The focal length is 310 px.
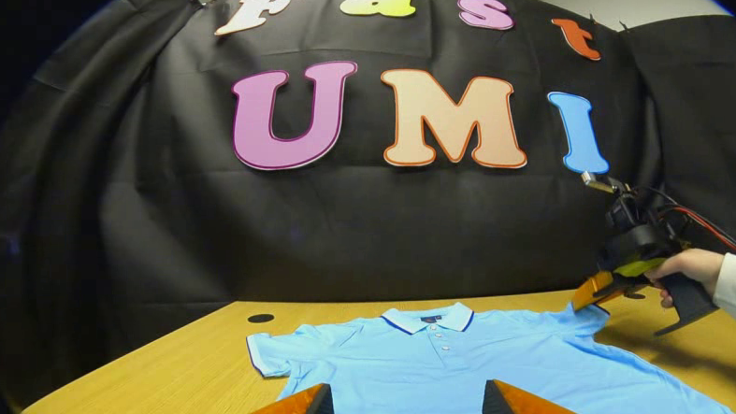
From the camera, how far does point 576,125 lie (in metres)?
0.65

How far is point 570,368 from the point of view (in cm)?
21.7

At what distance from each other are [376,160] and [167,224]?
562 millimetres

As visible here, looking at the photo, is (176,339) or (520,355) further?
(176,339)

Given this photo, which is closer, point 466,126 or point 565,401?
point 565,401

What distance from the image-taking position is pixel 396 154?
0.66 metres

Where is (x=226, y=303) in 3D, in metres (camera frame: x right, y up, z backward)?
(-0.360, -0.248, -0.650)

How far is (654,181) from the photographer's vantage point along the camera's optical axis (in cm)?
58.3

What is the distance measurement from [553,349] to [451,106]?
62.4cm

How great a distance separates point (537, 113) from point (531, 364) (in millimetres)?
688

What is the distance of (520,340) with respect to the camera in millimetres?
325

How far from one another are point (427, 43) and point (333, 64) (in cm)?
26.1

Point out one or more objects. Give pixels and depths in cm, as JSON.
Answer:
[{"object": "wooden table", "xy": [186, 378], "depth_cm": 24.8}, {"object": "light blue polo shirt", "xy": [429, 387], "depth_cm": 23.9}]

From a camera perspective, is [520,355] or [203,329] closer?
[520,355]

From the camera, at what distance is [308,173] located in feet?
2.19

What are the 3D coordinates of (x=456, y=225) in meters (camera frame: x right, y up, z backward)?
(0.194, -0.043, -0.634)

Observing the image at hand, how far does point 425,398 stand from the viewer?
8.52 inches

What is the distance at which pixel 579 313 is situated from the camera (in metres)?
0.32
